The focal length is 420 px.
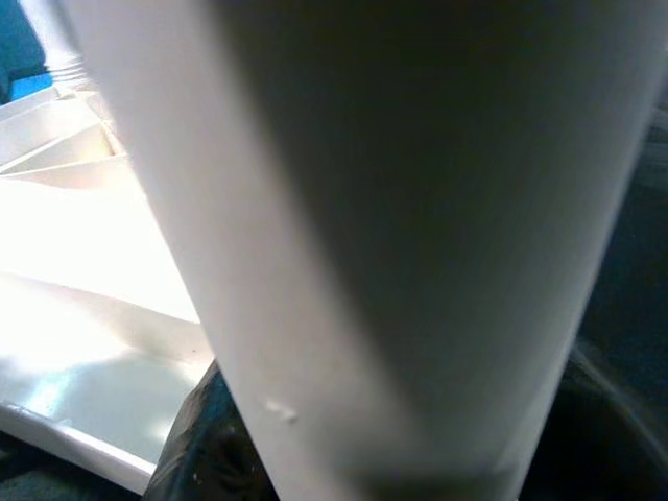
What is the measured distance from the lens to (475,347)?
61mm

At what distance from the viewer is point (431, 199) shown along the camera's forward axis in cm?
5.0

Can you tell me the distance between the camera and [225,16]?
0.04m

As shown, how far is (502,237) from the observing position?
0.197 feet

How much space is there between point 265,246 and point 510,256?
0.04m

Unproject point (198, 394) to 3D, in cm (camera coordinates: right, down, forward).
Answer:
(-2.2, 2.4, 6.7)

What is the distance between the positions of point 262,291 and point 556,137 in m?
0.05

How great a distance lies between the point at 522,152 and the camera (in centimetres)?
5.9

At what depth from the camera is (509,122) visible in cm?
5.5

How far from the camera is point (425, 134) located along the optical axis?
4.7cm

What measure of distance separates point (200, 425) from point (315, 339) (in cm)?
2.2

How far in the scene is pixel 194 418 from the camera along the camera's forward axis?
0.206 ft

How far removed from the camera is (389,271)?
0.174 ft

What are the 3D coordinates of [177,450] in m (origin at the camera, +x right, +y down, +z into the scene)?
(-0.022, 0.029, 0.059)

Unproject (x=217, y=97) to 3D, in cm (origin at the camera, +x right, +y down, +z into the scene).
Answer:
(-1.3, -1.7, 4.8)
